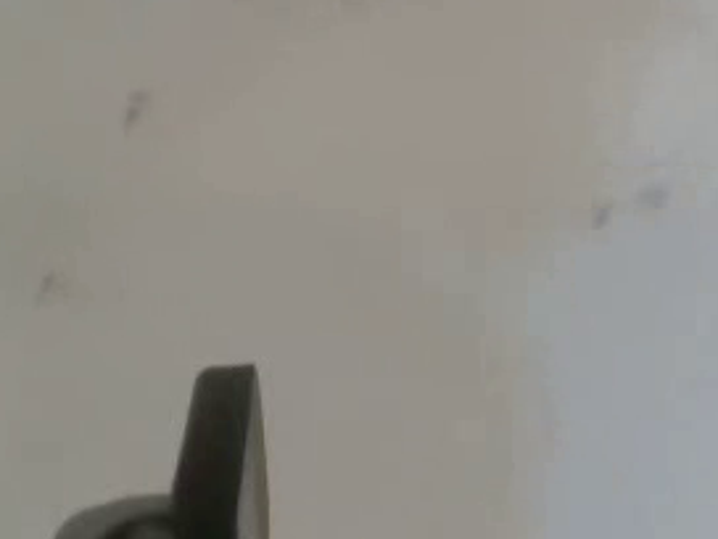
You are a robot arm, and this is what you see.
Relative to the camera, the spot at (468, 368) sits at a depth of 22 inches.
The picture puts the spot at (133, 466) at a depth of 22 inches.
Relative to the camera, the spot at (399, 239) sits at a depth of 23 inches.
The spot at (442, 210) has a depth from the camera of 23 inches.
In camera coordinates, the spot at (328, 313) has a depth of 23 inches.
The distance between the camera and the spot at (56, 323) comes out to 23 inches.
